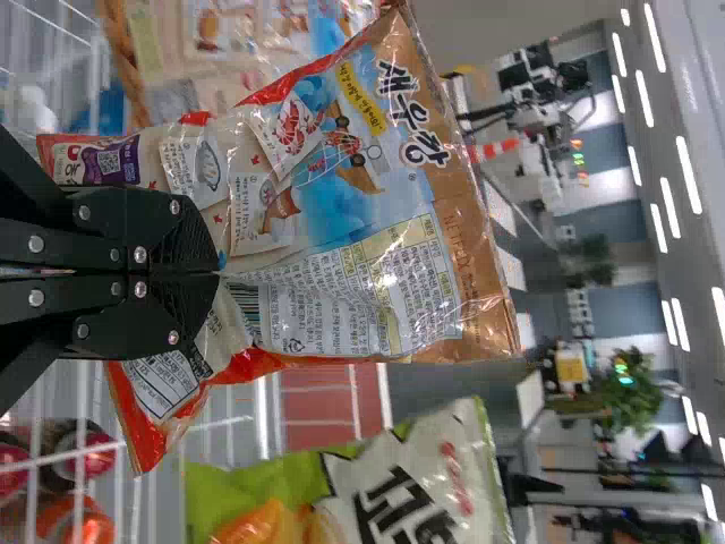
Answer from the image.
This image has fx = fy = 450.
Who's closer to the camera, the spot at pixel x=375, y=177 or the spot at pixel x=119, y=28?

the spot at pixel x=375, y=177

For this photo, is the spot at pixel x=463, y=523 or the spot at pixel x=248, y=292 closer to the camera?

the spot at pixel x=248, y=292

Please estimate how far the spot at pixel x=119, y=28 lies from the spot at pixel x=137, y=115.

roughly 5.9 cm

